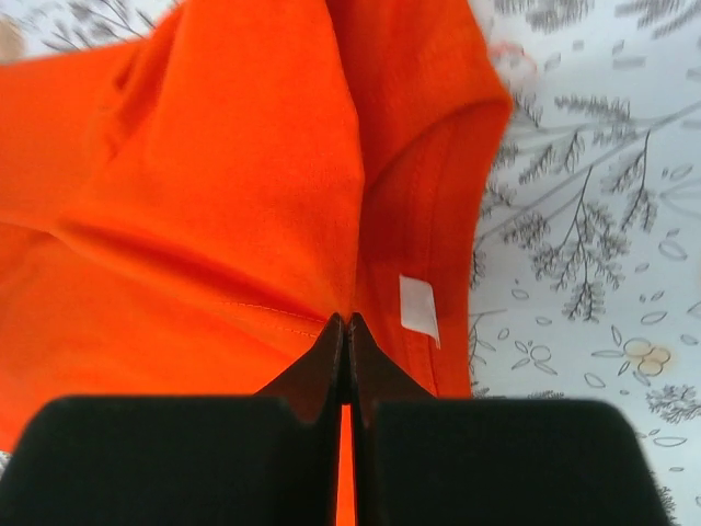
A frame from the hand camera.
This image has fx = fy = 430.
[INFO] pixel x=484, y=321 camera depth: 19.4 centimetres
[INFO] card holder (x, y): not in view
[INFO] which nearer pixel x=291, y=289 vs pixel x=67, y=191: pixel x=291, y=289
